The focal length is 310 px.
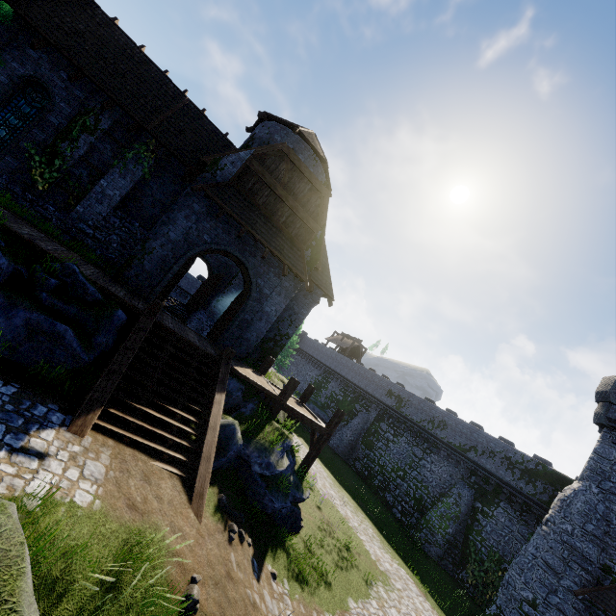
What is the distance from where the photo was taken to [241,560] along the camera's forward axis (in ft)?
25.1

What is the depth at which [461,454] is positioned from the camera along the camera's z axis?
1036 inches

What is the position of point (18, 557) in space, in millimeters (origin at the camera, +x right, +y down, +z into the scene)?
(-3123, 2697, 3326)

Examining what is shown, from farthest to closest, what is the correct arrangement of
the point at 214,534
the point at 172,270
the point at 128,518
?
the point at 172,270 → the point at 214,534 → the point at 128,518

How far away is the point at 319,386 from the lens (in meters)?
46.4

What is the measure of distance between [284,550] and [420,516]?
20731mm

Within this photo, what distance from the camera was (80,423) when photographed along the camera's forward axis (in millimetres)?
6316

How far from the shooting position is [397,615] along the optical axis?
1205 centimetres

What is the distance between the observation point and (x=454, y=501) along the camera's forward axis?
24.1 meters

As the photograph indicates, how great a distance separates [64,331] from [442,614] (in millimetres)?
20266

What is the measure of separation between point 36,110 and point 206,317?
42.5 feet

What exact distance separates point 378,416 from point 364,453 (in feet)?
14.3

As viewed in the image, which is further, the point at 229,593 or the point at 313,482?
the point at 313,482

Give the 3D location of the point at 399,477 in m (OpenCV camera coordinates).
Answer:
(8.76, 16.18, 29.34)

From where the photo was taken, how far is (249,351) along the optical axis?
47.2ft

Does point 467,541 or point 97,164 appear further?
point 467,541

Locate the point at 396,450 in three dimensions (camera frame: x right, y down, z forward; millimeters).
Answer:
(8944, 14516, 31281)

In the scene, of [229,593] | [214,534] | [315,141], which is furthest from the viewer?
[315,141]

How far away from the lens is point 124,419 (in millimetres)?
7227

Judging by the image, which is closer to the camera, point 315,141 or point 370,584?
point 370,584

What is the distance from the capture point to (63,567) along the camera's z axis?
13.3ft

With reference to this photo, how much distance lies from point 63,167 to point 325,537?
64.0 feet

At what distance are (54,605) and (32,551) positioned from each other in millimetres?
693
